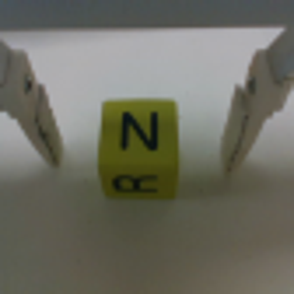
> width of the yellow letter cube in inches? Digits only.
1.3
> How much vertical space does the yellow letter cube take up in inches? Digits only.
1.3
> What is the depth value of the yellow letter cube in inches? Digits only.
6.0
